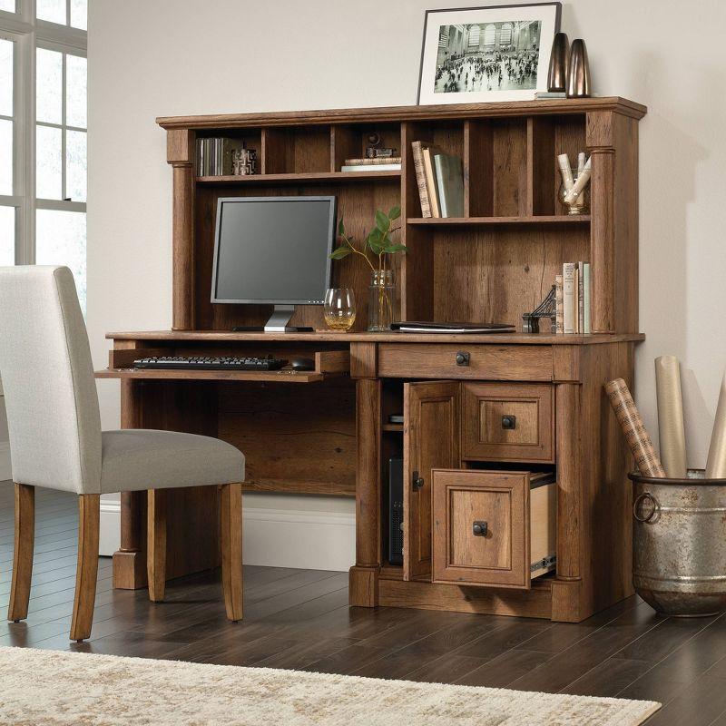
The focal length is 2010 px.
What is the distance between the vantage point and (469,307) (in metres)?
6.60

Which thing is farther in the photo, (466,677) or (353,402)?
(353,402)

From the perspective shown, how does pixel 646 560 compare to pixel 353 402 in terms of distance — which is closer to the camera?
pixel 646 560

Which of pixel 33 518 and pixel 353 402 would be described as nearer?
pixel 33 518

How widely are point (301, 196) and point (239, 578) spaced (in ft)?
5.56

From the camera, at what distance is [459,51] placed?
6510mm

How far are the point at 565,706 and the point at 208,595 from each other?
2.20 meters

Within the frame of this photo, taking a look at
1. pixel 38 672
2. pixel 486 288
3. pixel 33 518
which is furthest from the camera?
pixel 486 288

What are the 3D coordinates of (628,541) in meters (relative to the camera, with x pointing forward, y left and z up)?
(6.23, -0.82, -0.55)

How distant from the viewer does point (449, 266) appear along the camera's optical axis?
6.65m

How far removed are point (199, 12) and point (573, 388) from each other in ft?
8.01

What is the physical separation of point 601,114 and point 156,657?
217cm

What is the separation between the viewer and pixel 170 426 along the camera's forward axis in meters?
6.62

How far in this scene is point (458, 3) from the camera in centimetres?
662

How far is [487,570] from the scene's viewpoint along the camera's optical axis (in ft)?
18.0

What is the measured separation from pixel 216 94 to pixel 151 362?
1.51 metres

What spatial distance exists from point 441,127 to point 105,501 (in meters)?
1.89

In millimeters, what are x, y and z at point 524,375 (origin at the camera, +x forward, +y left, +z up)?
(5593, -447, -34)

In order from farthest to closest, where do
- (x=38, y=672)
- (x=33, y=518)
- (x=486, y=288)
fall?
(x=486, y=288), (x=33, y=518), (x=38, y=672)

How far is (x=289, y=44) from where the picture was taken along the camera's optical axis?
7.00 m

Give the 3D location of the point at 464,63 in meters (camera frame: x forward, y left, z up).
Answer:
(6.50, -0.33, 0.97)

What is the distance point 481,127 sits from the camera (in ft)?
21.0

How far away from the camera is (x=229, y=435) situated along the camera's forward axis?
23.2ft
